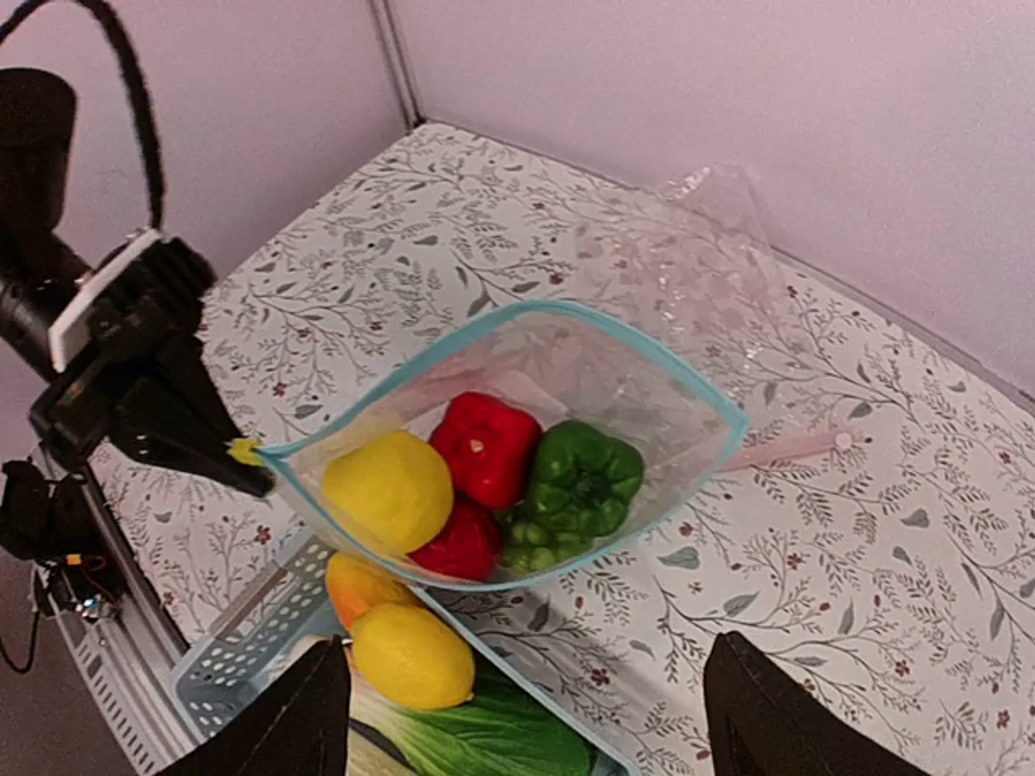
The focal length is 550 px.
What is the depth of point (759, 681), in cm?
7.1
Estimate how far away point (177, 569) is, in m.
0.46
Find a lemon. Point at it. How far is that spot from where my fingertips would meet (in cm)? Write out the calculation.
Where the fingertips would meet: pixel (527, 666), depth ≈ 9.3 cm
Lemon: pixel (393, 484), depth ≈ 29.4 cm
Ahead = object depth − fingertip depth = 29.4 − 9.3 = 20.1 cm
Right of the fingertips ≈ -7.0 cm
Down from the fingertips ≈ 0.2 cm
Straight-line distance = √(ahead² + right² + down²) = √(20.1² + (-7.0)² + 0.2²) = 21.3 cm
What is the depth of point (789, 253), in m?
0.58
